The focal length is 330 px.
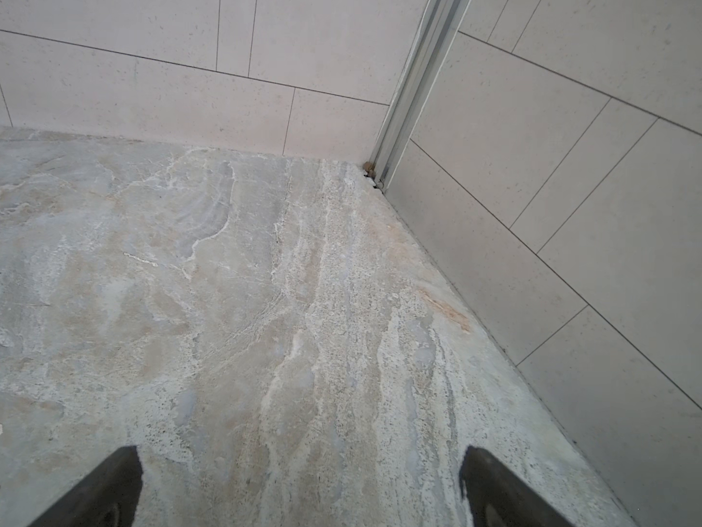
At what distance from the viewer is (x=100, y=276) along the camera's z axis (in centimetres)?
20.7

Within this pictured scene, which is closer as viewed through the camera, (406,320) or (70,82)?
(406,320)

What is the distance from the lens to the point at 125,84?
328 mm

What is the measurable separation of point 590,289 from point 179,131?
44.2 centimetres

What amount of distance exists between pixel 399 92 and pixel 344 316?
0.337 meters

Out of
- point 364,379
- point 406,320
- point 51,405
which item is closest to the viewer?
point 51,405

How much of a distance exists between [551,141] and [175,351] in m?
0.350

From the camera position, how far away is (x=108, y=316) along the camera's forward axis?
0.189 metres

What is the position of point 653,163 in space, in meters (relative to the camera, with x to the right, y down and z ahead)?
(0.209, -0.066, 0.270)

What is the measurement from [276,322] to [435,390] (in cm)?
12.1

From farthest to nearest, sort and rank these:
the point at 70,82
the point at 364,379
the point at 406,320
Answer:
the point at 70,82, the point at 406,320, the point at 364,379

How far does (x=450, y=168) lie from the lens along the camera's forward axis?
419mm

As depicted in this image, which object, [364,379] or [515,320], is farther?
[515,320]

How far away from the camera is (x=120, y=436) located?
0.484 ft

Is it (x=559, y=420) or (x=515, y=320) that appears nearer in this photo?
(x=559, y=420)

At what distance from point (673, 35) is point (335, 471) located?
345 millimetres

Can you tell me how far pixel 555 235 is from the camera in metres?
0.322

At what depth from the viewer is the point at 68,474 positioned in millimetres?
129

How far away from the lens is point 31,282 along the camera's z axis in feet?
0.607

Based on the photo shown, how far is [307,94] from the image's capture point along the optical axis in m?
0.419

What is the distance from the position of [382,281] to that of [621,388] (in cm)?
19.2

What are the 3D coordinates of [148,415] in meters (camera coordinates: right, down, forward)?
(-0.109, 0.077, 0.159)

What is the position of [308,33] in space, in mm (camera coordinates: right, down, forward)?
(-52, -247, 382)
